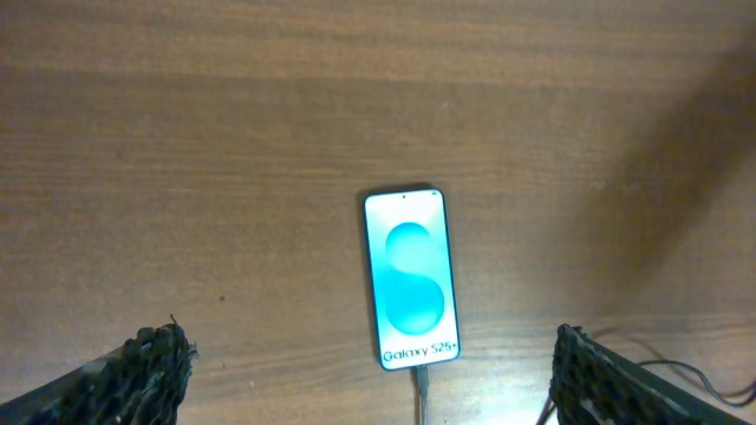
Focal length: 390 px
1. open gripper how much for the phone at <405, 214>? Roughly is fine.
Approximately 7cm.
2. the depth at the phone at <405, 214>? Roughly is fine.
The camera is 35cm from the phone at <405, 214>.
